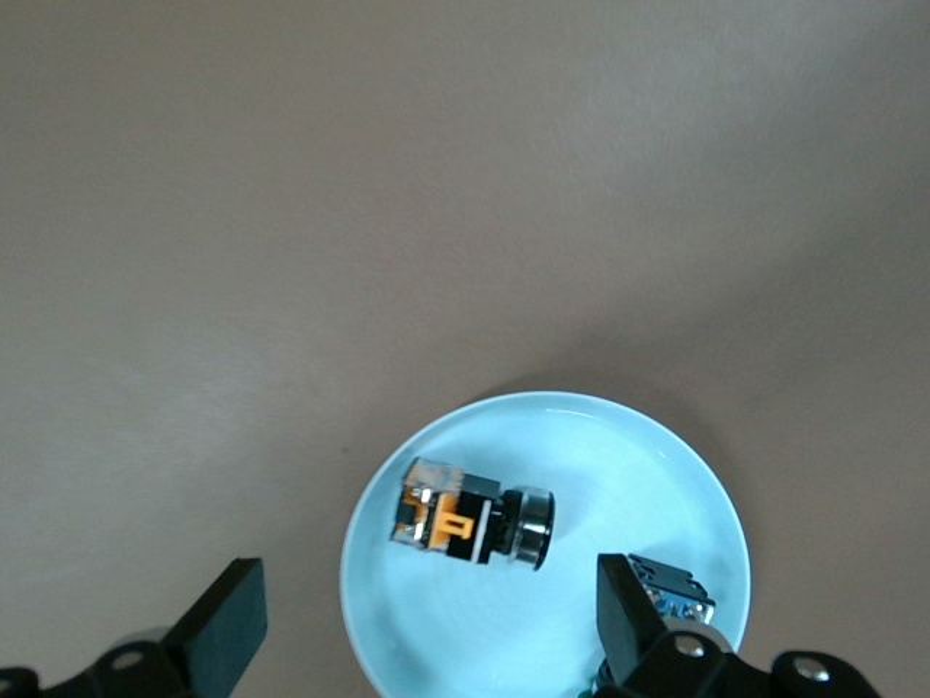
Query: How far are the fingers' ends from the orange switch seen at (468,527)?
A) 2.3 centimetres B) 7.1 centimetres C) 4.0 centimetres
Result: B
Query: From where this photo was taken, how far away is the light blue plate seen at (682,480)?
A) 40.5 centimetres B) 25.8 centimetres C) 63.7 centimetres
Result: B
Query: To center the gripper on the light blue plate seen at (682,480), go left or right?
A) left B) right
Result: B
